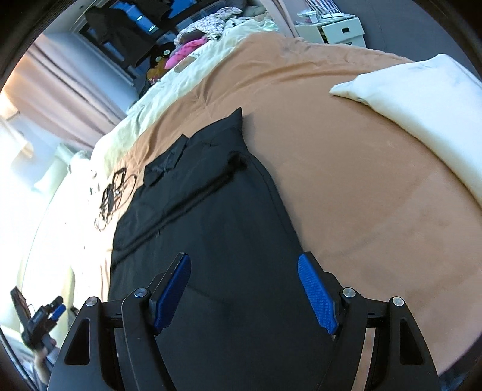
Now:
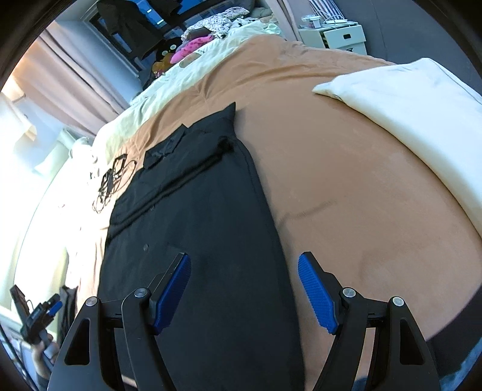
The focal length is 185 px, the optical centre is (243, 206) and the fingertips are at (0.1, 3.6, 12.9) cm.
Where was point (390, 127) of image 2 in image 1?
[426, 139]
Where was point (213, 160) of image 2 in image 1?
[224, 180]
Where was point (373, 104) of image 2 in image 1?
[406, 110]
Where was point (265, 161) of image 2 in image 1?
[287, 182]
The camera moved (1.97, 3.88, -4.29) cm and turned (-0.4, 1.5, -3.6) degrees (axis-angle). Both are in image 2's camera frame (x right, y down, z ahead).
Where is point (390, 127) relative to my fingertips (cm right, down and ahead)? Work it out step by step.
Match in image 1: (426, 139)
Lens distortion: too large to triangulate
Estimated depth ~ 17.3 cm
Right of the camera ~ 19.8 cm
Down from the camera ~ -10.7 cm
From the fingertips = (right, down, depth) - fingertips = (19.8, -10.7, 17.3) - (0.1, 3.6, 12.9) = (19.7, -14.3, 4.4) cm
Is that point where the fingertips would close? no
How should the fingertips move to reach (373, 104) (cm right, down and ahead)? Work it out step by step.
Match in image 1: (406, 110)
Lens distortion: too large to triangulate
Estimated depth ~ 18.7 cm
Right of the camera ~ 18.7 cm
Down from the camera ~ -14.8 cm
From the fingertips = (right, down, depth) - fingertips = (18.7, -14.8, 18.7) - (0.1, 3.6, 12.9) = (18.6, -18.4, 5.8) cm
Is that point where the fingertips would close? no
